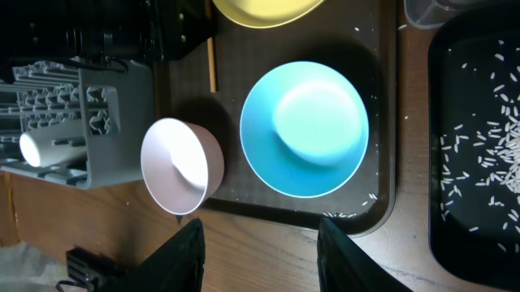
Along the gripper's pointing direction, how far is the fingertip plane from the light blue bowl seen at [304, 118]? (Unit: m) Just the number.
0.183

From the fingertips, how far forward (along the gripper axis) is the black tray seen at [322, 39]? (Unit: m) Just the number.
0.203

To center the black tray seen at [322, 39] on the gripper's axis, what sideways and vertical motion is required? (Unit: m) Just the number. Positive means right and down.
[0.061, -0.059]

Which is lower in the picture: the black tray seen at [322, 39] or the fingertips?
the fingertips

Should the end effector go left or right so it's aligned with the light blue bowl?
right

